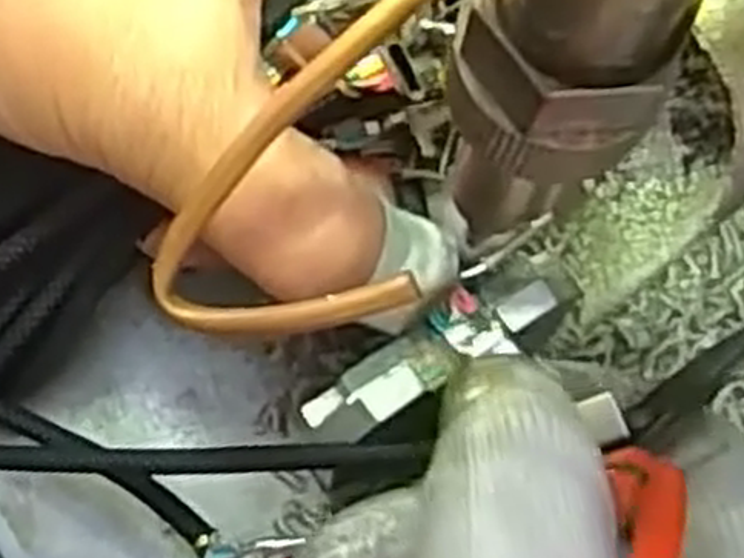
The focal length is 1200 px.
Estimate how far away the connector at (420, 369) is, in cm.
19.0
